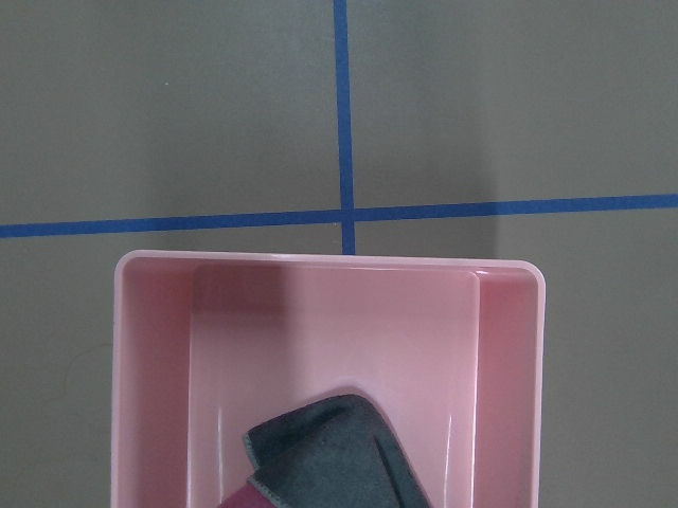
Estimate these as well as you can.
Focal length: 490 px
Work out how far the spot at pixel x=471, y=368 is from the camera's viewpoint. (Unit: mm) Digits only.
378
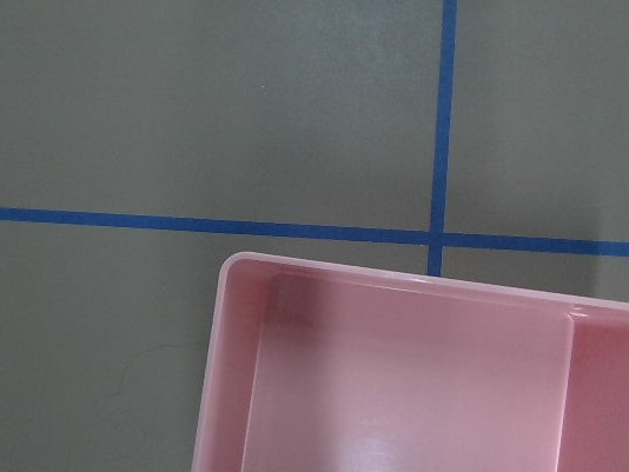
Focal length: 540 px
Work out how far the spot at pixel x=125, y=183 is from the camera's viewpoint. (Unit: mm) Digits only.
430
